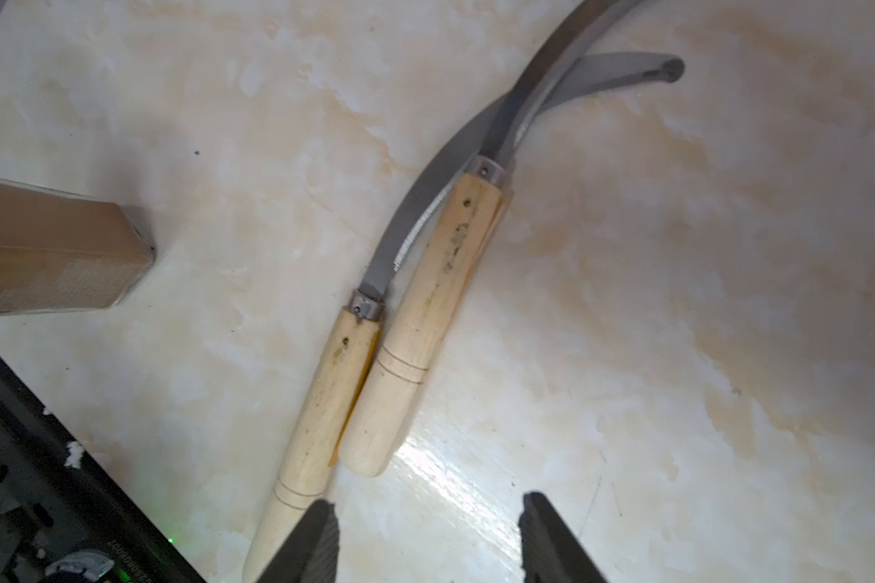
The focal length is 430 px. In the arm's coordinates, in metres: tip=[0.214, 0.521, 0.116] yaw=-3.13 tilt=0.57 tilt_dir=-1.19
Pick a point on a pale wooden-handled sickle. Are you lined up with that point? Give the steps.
Pale wooden-handled sickle: pixel (408, 351)
Spot straight below the gripper: (482, 422)
Offset right in the picture ≈ -0.028 m
Offset up in the picture ≈ 0.030 m
Picture right, in the arm's axes = (cos(yaw), sin(yaw)) = (cos(-3.13), sin(-3.13)) = (-1.000, -0.012)
Picture up, in the arm's axes = (-sin(yaw), cos(yaw)) = (0.012, -1.000)
Move = offset right · picture right + offset up · picture up = -0.028 · (-1.000, -0.012) + 0.030 · (0.012, -1.000) = (0.028, -0.030) m
New position = tip + move = (0.214, 0.521) + (0.028, -0.030) = (0.242, 0.491) m
Distance to move = √(0.028² + (-0.030)²) = 0.041 m
Lined up (within 0.02 m)? 0.041 ≥ 0.02, so no
